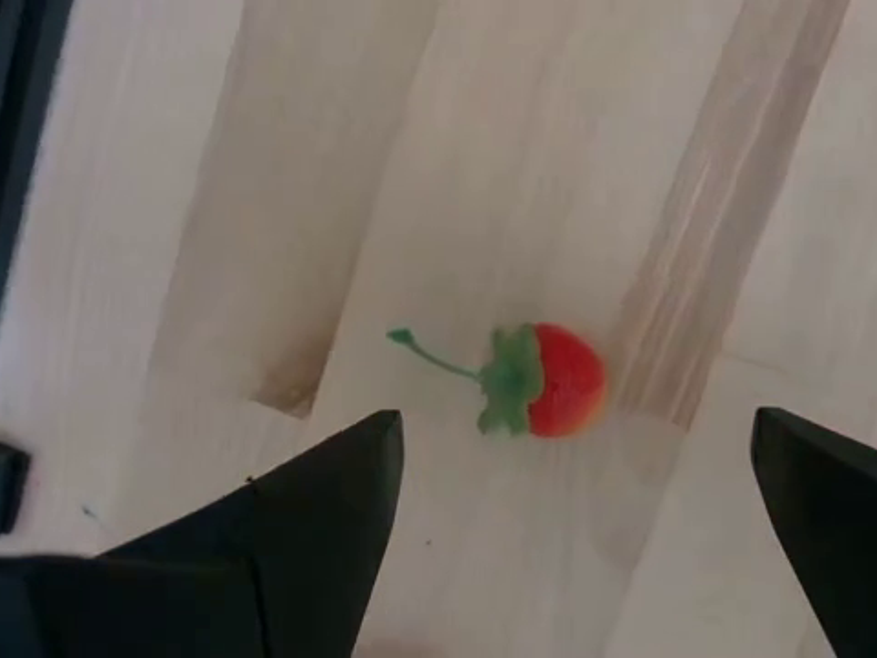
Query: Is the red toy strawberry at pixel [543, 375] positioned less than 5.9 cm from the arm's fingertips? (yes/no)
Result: Yes
